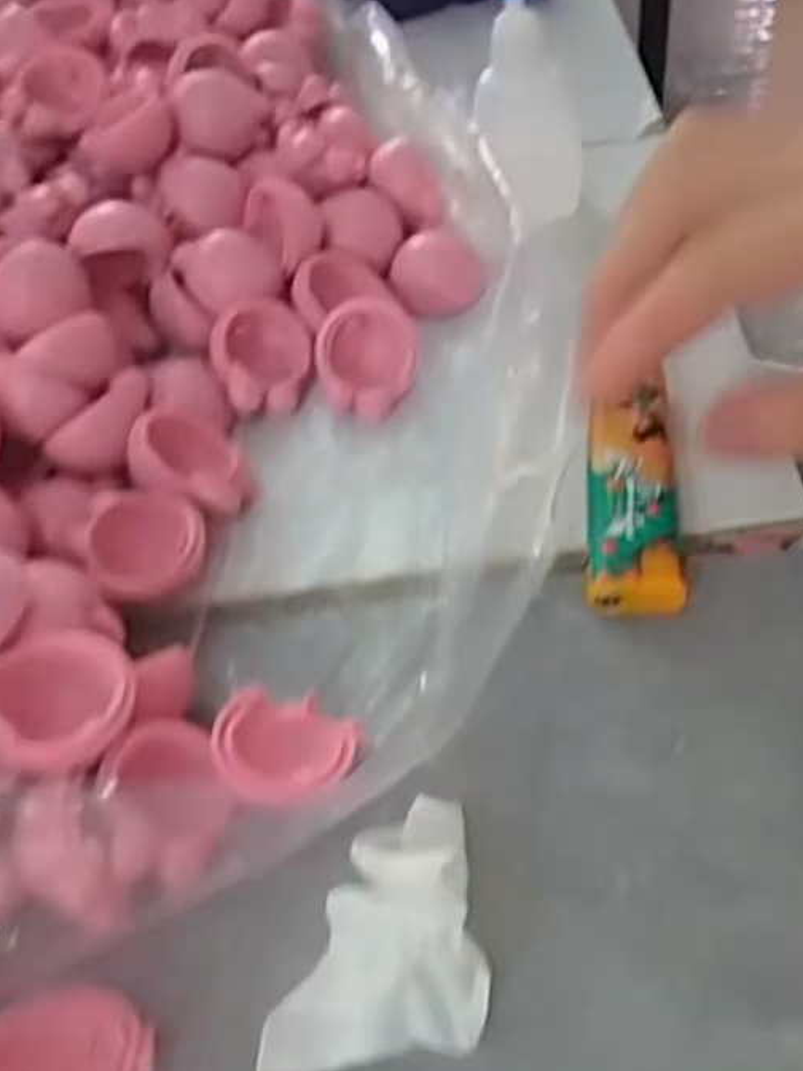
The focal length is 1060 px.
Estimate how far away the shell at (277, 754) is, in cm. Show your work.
Opposite edges: (211, 746), (361, 746)
True size ≈ 3.3 cm
Size in pixels = 361 - 211 = 150 px
Distance = focal length × true size / size in pixels = 1060 × 3.3 / 150 = 23.3 cm
